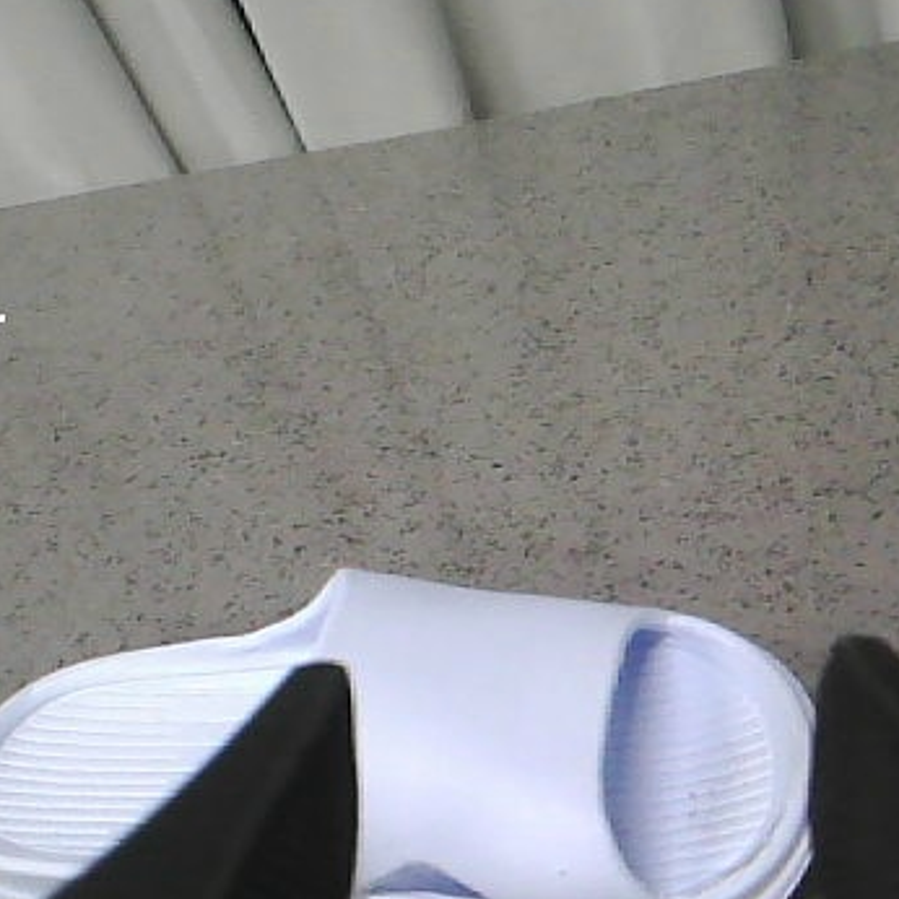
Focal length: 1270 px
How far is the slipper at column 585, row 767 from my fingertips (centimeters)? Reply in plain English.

The slipper at column 585, row 767 is 18.2cm away.

